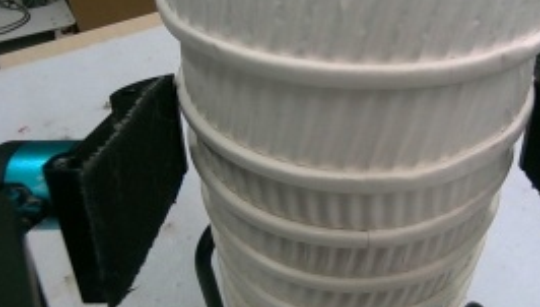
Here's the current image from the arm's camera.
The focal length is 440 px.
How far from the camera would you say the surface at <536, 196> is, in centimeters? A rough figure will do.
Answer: About 32 cm
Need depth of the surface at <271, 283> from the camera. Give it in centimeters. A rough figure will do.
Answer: About 9 cm
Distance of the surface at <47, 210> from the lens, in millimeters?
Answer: About 81 mm
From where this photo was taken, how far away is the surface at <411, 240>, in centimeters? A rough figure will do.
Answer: About 7 cm
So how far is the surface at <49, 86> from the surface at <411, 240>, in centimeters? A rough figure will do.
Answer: About 49 cm
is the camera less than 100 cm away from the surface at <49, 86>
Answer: Yes
